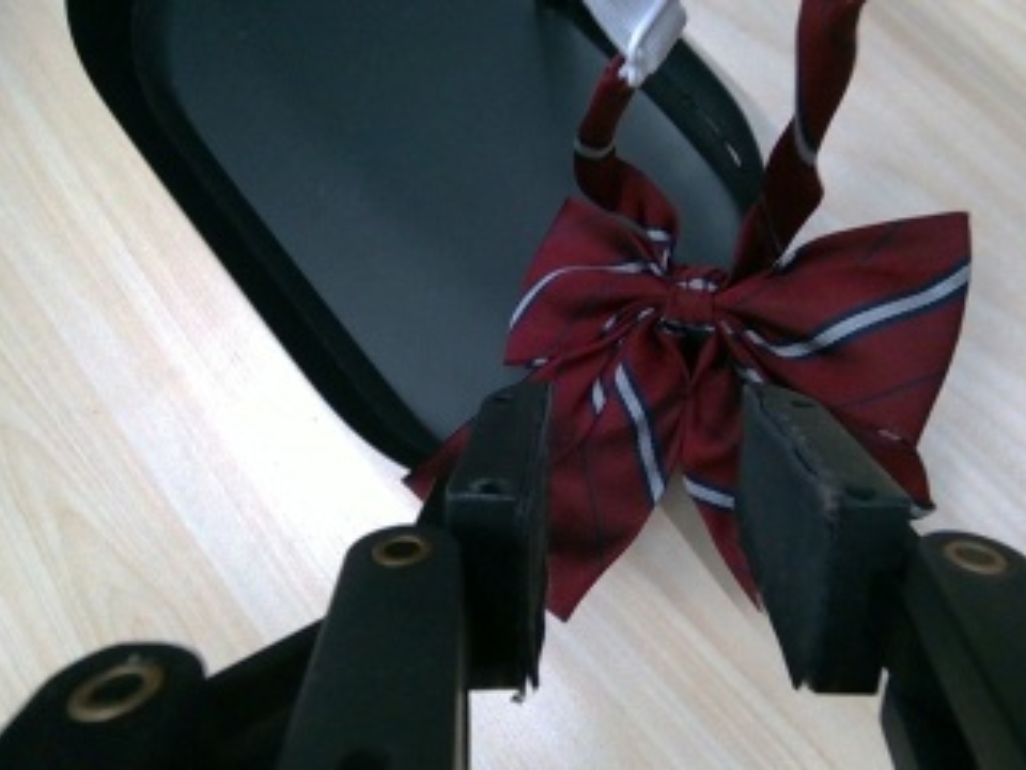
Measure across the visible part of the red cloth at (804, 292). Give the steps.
Real size ≈ 12.8 cm
Endpoints: (511, 342), (966, 265)
Size in pixels = √((966 - 511)² + (342 - 265)²) = 461 px
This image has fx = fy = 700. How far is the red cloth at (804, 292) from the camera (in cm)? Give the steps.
Depth = focal length · real size / size in pixels = 700 · 12.8 / 461 = 19.4 cm
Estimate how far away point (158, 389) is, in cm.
25.8
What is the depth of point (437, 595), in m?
0.063
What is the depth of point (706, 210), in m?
0.231
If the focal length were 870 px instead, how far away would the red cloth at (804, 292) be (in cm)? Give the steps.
Depth = focal length · real size / size in pixels = 870 · 12.8 / 461 = 24.2 cm
